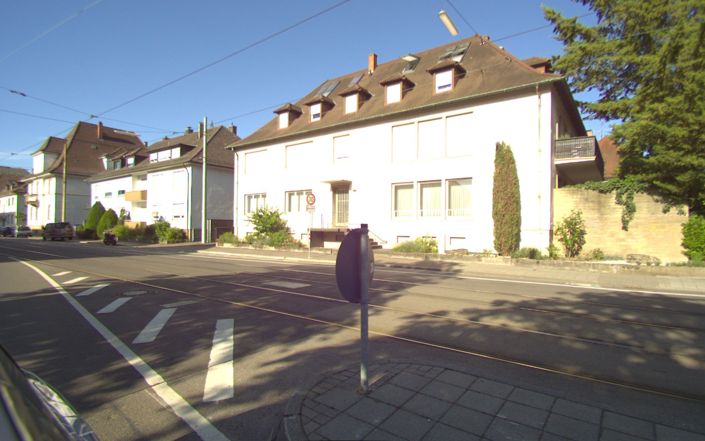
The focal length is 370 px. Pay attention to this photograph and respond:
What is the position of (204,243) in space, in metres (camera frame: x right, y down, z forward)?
(-11.53, 1.91, 29.67)

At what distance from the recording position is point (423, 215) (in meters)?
19.1

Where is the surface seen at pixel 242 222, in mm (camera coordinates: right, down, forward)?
(-8069, 280, 28149)

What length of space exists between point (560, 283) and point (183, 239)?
30.1 meters

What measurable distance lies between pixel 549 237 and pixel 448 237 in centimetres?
445

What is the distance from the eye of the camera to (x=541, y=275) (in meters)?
12.0

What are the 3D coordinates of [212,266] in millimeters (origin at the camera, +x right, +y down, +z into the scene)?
(-4765, 1611, 12978)

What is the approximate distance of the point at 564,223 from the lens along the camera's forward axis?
1554cm

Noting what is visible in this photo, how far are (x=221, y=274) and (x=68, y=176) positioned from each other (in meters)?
54.0

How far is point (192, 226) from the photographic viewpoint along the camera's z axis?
1295 inches

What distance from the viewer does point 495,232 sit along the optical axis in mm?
16001

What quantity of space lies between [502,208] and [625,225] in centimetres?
462

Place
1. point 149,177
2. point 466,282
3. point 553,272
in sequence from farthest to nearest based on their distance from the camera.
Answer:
point 149,177, point 553,272, point 466,282

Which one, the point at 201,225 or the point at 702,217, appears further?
the point at 201,225

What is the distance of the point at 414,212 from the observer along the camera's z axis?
63.3 ft

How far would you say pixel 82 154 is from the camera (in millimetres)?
54281

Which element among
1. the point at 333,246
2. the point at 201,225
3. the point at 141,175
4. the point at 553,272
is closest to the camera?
the point at 553,272

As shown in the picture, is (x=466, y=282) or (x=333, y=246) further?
(x=333, y=246)

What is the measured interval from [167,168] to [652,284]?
120ft

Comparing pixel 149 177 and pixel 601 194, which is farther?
pixel 149 177

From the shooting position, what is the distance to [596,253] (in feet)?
48.5

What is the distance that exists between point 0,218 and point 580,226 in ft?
302

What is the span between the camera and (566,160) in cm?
1622
